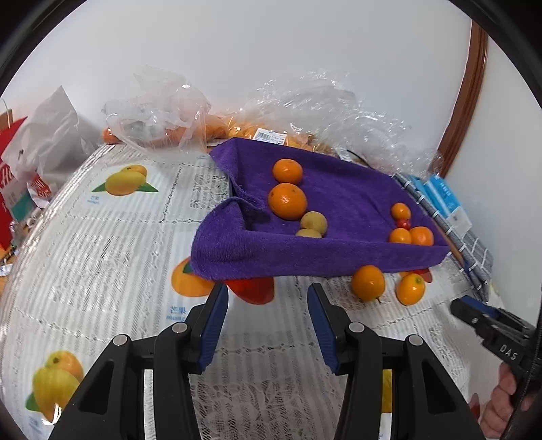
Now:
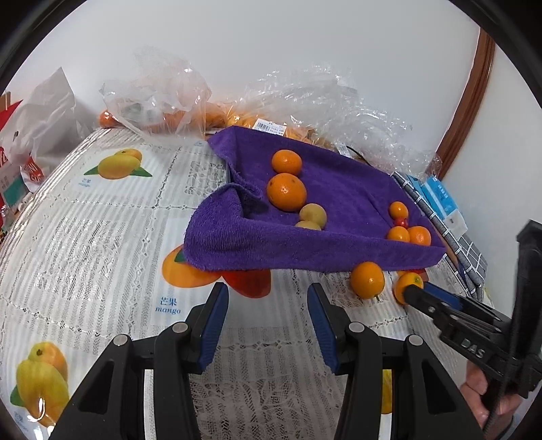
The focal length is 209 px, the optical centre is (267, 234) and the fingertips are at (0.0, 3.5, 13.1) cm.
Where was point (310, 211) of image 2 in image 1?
[311, 219]
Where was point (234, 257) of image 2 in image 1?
[238, 267]
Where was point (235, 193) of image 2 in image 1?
[237, 206]
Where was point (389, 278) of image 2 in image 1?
[392, 280]
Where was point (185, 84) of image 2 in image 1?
[184, 100]
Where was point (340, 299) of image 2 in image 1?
[342, 303]
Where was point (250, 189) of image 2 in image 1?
[251, 201]
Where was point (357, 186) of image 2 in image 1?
[358, 190]
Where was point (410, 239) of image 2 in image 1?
[412, 240]
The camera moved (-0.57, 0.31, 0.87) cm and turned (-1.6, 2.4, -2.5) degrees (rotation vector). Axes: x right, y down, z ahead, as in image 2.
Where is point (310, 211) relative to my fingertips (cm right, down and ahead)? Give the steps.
In image 1: (311, 219)
Lens distortion: small
Corrected for the turn = (311, 219) rotated by (1.6, -2.4, 2.5) degrees = (303, 215)
Shift in x = 303 - 310 = -7 px, too small to triangulate
Estimated depth ≈ 19.3 cm
Right of the camera ≈ 4.0 cm
Down from the camera ≈ -2.3 cm
From the fingertips = (right, down, depth) - fingertips = (4.0, -2.3, 19.3) - (0.0, 3.5, 13.1) = (4.0, -5.8, 6.2) cm
Would closing now pinch that exact spot? no
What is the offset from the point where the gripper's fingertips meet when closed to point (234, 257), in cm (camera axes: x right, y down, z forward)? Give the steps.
In image 1: (238, 267)
Lens distortion: small
Corrected for the turn = (238, 267) rotated by (1.6, -2.4, 2.5) degrees = (228, 260)
Shift in x = 228 - 234 = -6 px, too small to triangulate
Estimated depth ≈ 14.7 cm
Right of the camera = (x - centre x) · depth / focal length = (234 - 267) · 14.7 / 209 = -2.3 cm
Down from the camera = (y - centre y) · depth / focal length = (257 - 234) · 14.7 / 209 = 1.6 cm
From the fingertips = (right, down, depth) - fingertips = (-2.3, 1.6, 14.7) - (0.0, 3.5, 13.1) = (-2.3, -1.9, 1.6) cm
Would closing now pinch that exact spot? no
